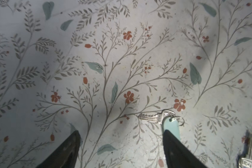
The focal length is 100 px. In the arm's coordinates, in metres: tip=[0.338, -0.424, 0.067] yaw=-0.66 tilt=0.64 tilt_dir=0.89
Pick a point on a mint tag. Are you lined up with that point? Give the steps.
Mint tag: at (171, 126)
Going straight down, the gripper lands at: (119, 123)
Error right in the image ≈ 0.073 m
Error up in the image ≈ -0.005 m
Image right, in the arm's axes = (cos(yaw), sin(yaw)) = (cos(-0.66), sin(-0.66)) = (0.790, -0.613)
Image up, in the arm's axes = (-sin(yaw), cos(yaw)) = (0.613, 0.790)
Move = error right · image right + error up · image up = 0.073 · (0.790, -0.613) + (-0.005) · (0.613, 0.790) = (0.055, -0.049) m
New position = tip + move = (0.338, -0.424) + (0.055, -0.049) = (0.393, -0.473) m
Distance to move = √(0.055² + (-0.049)²) = 0.074 m
Lined up (within 0.02 m)? 0.074 ≥ 0.02, so no
